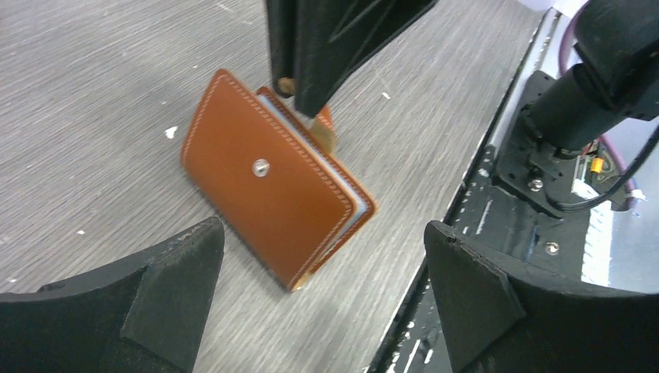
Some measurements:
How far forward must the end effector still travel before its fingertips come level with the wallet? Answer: 1.6 cm
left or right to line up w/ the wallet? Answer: Left
